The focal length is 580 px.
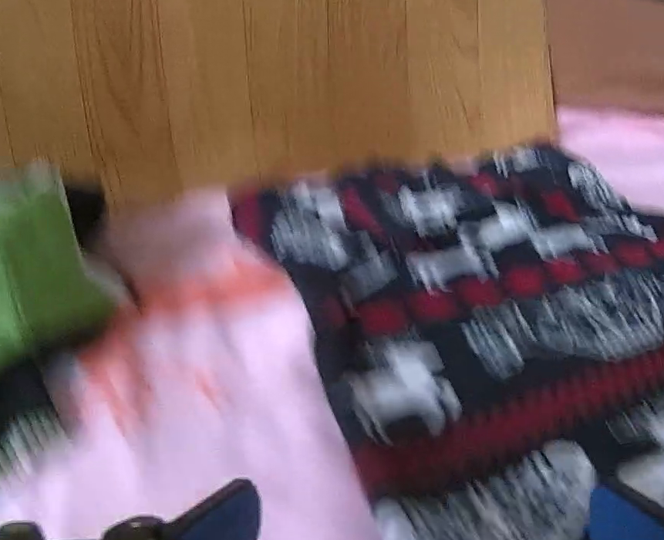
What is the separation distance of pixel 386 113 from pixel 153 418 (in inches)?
18.01

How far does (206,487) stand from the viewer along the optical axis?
228mm

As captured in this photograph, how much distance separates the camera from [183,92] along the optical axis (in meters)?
0.554

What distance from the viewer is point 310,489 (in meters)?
0.224

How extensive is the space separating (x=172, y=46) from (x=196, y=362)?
36.0 cm

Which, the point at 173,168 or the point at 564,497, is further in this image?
the point at 173,168

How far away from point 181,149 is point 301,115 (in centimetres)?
13.1

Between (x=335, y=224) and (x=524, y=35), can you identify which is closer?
(x=335, y=224)

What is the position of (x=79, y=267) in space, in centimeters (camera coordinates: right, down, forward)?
(-16.2, -0.6, 34.3)

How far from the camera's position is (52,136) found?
525 mm

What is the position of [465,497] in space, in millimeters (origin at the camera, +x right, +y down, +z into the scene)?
(51, 88, 207)

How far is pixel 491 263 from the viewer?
0.374 meters

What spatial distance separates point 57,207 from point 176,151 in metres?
0.242

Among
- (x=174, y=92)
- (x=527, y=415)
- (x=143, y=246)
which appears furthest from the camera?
(x=174, y=92)

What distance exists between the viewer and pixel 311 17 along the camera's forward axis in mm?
558

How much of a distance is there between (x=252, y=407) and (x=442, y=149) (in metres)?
0.470

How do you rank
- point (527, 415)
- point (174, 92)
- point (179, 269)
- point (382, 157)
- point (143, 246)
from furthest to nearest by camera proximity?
point (382, 157), point (174, 92), point (143, 246), point (179, 269), point (527, 415)

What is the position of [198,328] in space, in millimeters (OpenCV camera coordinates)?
(-82, 34, 345)

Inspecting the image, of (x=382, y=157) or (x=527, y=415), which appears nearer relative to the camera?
(x=527, y=415)

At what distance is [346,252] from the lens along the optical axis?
15.23 inches

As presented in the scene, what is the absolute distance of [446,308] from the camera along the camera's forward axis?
0.330m

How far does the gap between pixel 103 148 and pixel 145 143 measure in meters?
0.044

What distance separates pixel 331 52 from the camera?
22.87 inches
